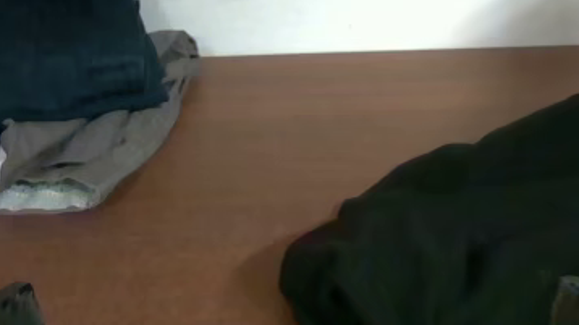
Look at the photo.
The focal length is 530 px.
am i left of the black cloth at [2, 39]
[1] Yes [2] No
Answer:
2
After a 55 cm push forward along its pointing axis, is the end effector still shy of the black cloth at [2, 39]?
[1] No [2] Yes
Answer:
1
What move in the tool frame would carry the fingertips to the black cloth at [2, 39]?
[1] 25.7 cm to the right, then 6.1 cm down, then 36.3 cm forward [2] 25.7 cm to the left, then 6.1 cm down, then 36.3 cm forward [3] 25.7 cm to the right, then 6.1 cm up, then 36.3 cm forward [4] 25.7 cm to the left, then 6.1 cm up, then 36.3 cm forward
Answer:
2
